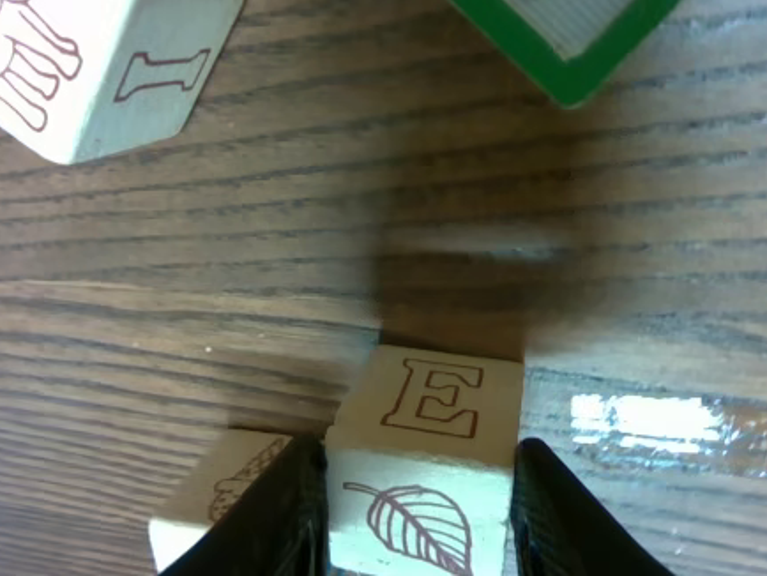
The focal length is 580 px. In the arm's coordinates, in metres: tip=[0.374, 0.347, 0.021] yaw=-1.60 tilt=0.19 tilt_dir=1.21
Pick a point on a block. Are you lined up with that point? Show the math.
Block: pixel (423, 437)
Going straight down, the gripper lands at: (433, 465)
Gap right in the picture: about -0.001 m
Gap up in the picture: about 0.007 m
Picture right, in the arm's axes = (cos(yaw), sin(yaw)) = (cos(-1.60), sin(-1.60)) = (-0.029, -1.000)
Picture up, in the arm's axes = (-sin(yaw), cos(yaw)) = (1.000, -0.029)
Move = gap right * picture right + gap up * picture up = -0.001 * (-0.029, -1.000) + 0.007 * (1.000, -0.029) = (0.007, 0.001) m
Goal = tip + move = (0.374, 0.347) + (0.007, 0.001) = (0.381, 0.348) m
Length of the move = sqrt(0.007^2 + 0.001^2) = 0.007 m
Lined up (within 0.02 m)? 0.007 < 0.02, so yes
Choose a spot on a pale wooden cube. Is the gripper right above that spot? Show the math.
Pale wooden cube: pixel (246, 451)
Going straight down, the gripper lands at: (433, 465)
Gap right in the picture: about -0.046 m
Gap up in the picture: about -0.019 m, after correcting for the viewing angle (in raw pixels, the point is above the landing spot)
Picture right, in the arm's axes = (cos(yaw), sin(yaw)) = (cos(-1.60), sin(-1.60)) = (-0.029, -1.000)
Picture up, in the arm's axes = (-sin(yaw), cos(yaw)) = (1.000, -0.029)
Move = gap right * picture right + gap up * picture up = -0.046 * (-0.029, -1.000) + (-0.019) * (1.000, -0.029) = (-0.018, 0.047) m
Goal = tip + move = (0.374, 0.347) + (-0.018, 0.047) = (0.356, 0.394) m
Length of the move = sqrt((-0.018)^2 + 0.047^2) = 0.050 m
Lined up (within 0.02 m)? 0.050 >= 0.02, so no
